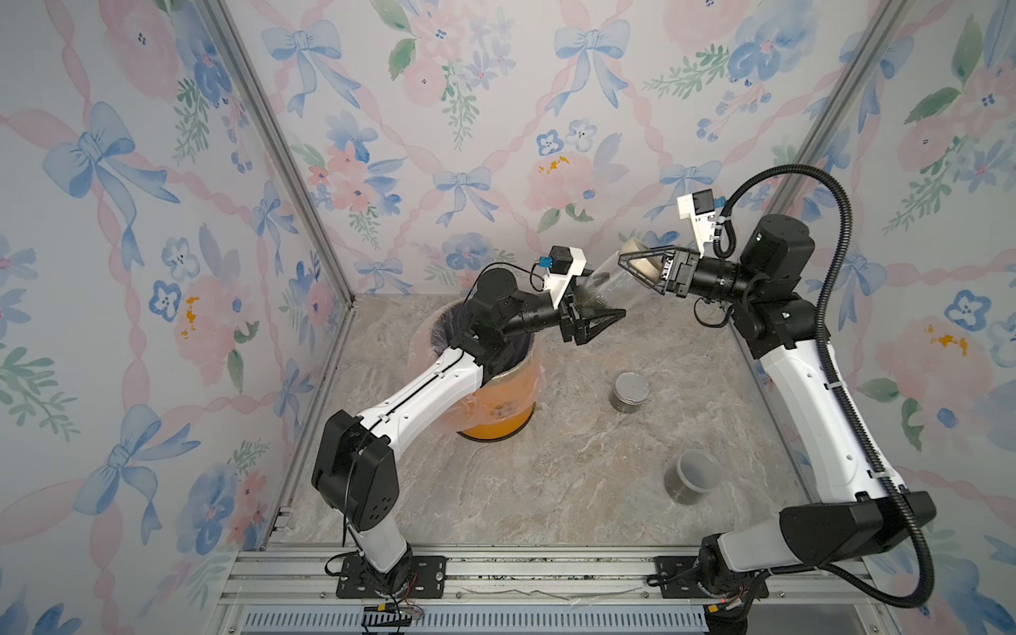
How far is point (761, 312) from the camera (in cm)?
49.6
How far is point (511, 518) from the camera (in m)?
0.829
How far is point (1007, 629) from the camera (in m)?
0.553
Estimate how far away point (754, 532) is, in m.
0.577
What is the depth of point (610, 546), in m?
0.819
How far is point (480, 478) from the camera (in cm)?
88.4
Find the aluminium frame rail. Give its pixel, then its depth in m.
(476, 595), 0.744 m
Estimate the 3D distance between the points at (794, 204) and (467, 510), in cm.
106.1
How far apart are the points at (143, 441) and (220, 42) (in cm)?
70.6
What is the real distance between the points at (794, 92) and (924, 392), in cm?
63.2
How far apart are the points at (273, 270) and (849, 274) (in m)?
1.245
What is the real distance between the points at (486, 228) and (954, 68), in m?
0.906
